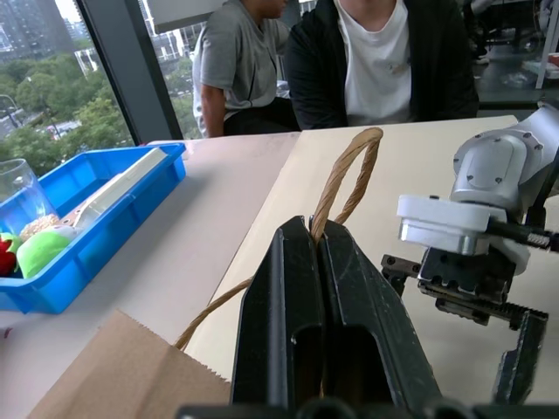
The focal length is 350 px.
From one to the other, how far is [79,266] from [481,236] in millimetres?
407

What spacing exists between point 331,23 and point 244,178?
0.533m

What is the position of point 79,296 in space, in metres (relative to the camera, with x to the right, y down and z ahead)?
(-0.235, 0.100, 0.398)

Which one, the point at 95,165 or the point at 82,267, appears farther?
the point at 95,165

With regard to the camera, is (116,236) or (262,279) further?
(116,236)

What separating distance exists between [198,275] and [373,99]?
0.714m

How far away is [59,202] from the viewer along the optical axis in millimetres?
595

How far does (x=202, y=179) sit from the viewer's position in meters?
0.599

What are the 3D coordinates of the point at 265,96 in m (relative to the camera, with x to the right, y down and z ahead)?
(-0.057, -0.418, 1.251)

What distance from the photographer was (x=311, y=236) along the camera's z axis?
8.3 cm

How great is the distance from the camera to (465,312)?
214 millimetres

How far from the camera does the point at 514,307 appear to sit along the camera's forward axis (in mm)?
200

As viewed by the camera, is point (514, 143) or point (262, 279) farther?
point (514, 143)

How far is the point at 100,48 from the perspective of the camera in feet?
3.686

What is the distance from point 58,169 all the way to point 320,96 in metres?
0.619

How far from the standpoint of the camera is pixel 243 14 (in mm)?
1112

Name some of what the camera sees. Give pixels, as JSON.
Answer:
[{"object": "table", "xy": [402, 166]}]

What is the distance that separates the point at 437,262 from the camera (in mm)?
205
